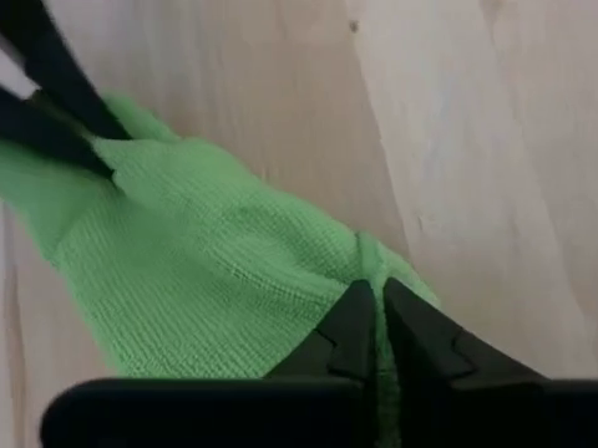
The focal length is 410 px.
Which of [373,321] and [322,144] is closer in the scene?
[373,321]

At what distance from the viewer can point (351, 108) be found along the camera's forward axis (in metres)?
0.156

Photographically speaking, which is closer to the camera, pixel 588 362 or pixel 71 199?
pixel 588 362

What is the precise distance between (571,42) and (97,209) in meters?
0.182

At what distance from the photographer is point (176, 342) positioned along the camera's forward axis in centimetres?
13.9

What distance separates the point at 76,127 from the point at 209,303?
85 mm

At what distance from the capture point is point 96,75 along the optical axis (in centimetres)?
20.8

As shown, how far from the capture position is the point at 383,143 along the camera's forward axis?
0.493ft

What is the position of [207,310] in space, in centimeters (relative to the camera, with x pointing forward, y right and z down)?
(13.9, -3.1, 2.9)

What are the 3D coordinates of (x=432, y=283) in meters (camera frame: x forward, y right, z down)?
(0.138, 0.047, 0.021)

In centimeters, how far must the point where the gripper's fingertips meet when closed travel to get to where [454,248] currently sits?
4.6

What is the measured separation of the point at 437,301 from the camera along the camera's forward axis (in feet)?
0.437

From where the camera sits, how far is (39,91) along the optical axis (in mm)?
152

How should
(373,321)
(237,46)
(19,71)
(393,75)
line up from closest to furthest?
(373,321) → (393,75) → (237,46) → (19,71)

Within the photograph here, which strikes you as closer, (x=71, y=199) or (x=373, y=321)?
(x=373, y=321)

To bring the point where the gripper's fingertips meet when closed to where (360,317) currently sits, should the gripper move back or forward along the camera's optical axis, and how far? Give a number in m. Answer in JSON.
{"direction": "back", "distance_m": 0.028}

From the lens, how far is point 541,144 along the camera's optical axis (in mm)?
130

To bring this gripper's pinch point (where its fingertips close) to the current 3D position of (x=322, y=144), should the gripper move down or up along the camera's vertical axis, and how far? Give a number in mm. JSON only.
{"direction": "up", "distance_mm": 51}

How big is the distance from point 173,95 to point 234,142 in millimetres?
41

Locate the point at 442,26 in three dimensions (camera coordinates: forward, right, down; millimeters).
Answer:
(147, 54, -74)

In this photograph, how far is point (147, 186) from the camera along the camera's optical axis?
5.92 inches

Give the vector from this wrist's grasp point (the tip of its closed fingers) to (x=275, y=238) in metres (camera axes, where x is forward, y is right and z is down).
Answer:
(0.028, -0.027, -0.015)

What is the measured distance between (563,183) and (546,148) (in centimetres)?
1.3

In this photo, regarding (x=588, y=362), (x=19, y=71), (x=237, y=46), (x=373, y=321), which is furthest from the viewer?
(x=19, y=71)

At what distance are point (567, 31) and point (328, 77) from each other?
86 mm

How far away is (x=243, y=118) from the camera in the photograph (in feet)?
0.571

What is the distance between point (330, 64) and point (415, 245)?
0.080 meters
